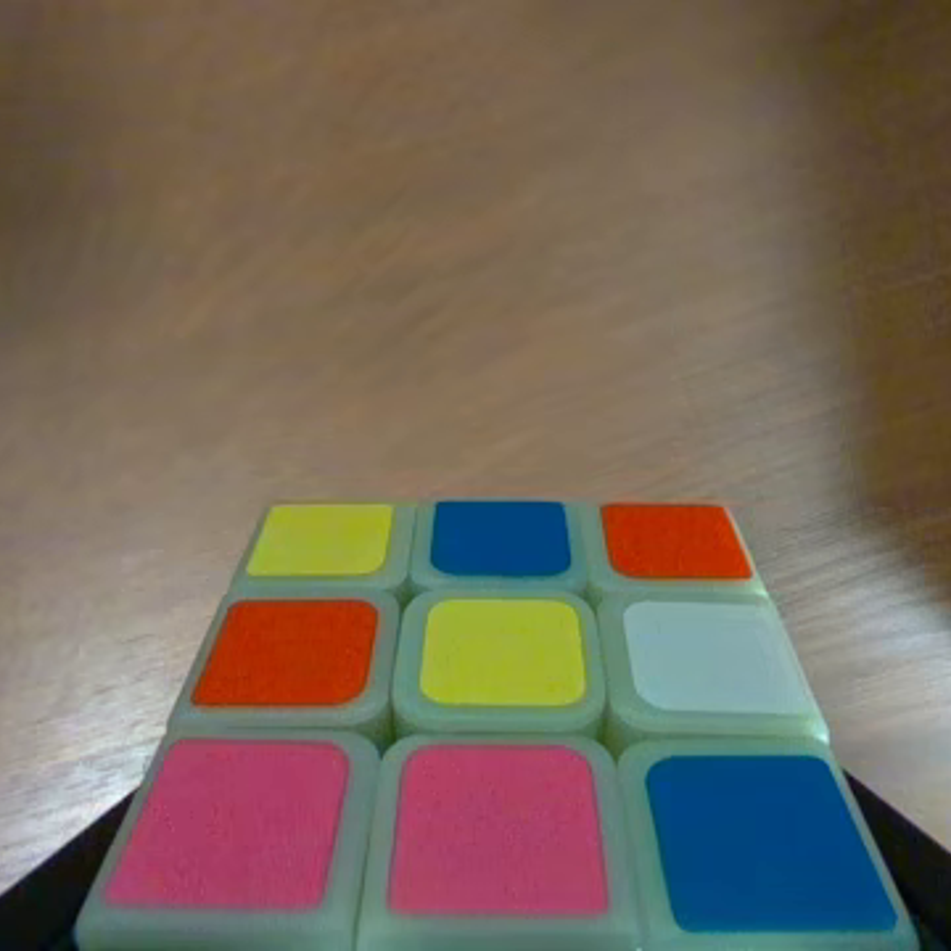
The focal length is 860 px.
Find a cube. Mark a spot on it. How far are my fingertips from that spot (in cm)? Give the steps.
Where the fingertips would meet: at (496, 781), depth: about 9.5 cm
Cube: at (497, 854), depth: about 6.0 cm
Ahead = object depth - fingertip depth = 6.0 - 9.5 = -3.5 cm
Right of the fingertips: about 0.0 cm
Down from the fingertips: about -0.7 cm
Distance = sqrt(ahead^2 + right^2 + down^2) = sqrt((-3.5)^2 + 0.0^2 + (-0.7)^2) = 3.6 cm
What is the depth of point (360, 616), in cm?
8.2
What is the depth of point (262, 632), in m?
0.080
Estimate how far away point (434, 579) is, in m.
0.085
